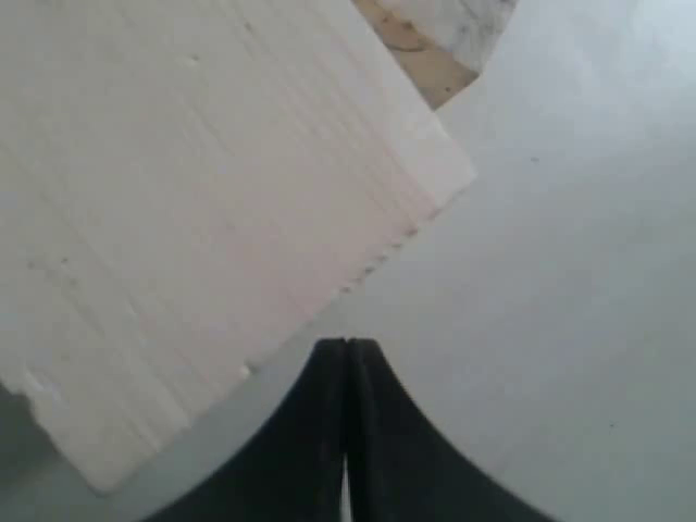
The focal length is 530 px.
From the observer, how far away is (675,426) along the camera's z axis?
0.20 metres

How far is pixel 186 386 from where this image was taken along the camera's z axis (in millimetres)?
79

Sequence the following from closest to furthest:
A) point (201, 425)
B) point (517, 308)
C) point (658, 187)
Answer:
point (201, 425), point (517, 308), point (658, 187)

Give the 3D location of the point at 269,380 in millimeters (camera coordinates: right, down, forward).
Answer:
(-23, 43, 161)

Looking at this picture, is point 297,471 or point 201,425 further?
point 201,425

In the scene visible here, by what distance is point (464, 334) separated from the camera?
0.18 m

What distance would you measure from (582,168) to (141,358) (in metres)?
0.18

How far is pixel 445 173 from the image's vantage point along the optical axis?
0.10m

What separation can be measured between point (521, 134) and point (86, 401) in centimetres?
17.1

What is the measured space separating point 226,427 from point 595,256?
14.4 centimetres

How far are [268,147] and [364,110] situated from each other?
19 mm

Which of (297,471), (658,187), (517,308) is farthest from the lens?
(658,187)

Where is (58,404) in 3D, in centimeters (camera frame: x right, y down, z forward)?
(-3.9, 2.3, 7.3)

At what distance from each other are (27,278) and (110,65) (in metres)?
0.03

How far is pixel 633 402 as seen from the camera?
0.20m

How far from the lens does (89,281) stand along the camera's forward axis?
0.08 m

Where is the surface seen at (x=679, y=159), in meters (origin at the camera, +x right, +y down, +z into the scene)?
(0.136, -0.031, 0.220)

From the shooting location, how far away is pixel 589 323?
19.7cm

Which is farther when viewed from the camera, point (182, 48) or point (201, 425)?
point (201, 425)

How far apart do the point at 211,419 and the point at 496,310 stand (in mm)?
100

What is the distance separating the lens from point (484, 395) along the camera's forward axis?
0.18 m

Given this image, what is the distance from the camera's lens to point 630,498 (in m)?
0.19

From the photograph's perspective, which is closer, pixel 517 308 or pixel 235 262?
pixel 235 262
